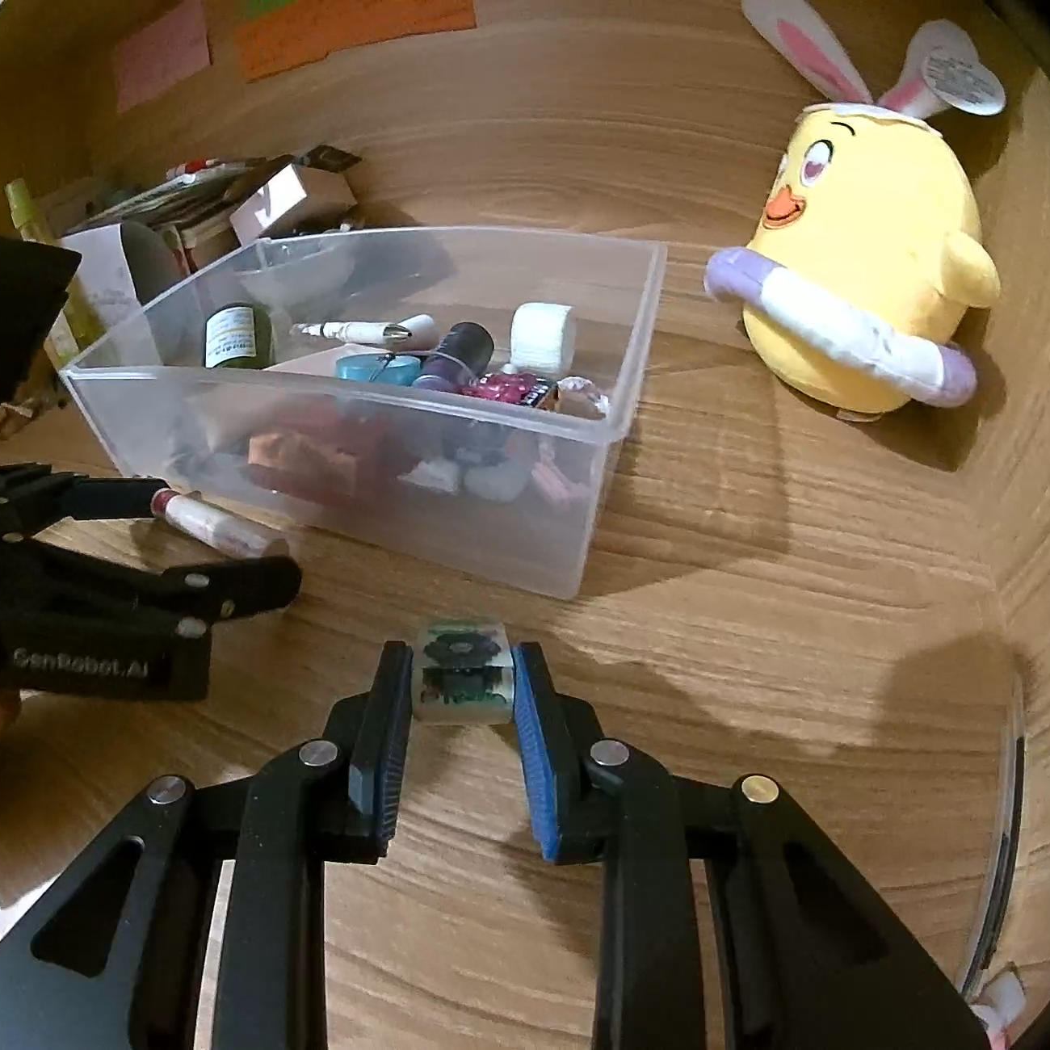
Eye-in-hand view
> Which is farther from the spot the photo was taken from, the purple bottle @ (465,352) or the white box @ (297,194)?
The white box.
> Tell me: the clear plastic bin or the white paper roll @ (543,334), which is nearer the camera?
The clear plastic bin.
